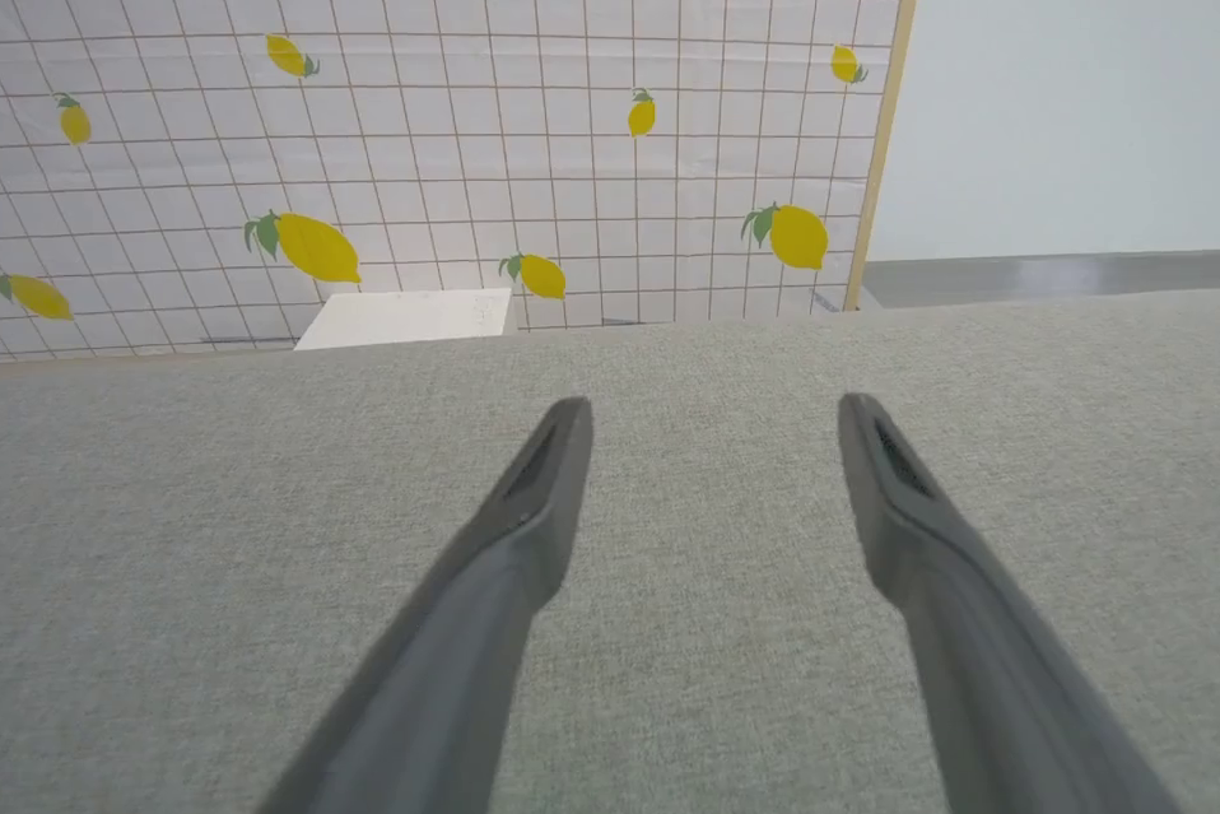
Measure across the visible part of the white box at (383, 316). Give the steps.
True size ≈ 23.0 cm
Edges: (312, 322), (510, 308)
Apparent size = √((510 − 312)² + (322 − 308)²) = 198 px
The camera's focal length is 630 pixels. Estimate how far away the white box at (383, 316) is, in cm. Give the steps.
Depth = focal length × true size ÷ apparent size = 630 × 23.0 ÷ 198 = 73.2 cm
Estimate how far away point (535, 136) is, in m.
0.703
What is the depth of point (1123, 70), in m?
0.926
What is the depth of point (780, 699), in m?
0.153
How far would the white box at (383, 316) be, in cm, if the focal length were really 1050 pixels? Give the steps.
Depth = focal length × true size ÷ apparent size = 1050 × 23.0 ÷ 198 = 122.0 cm
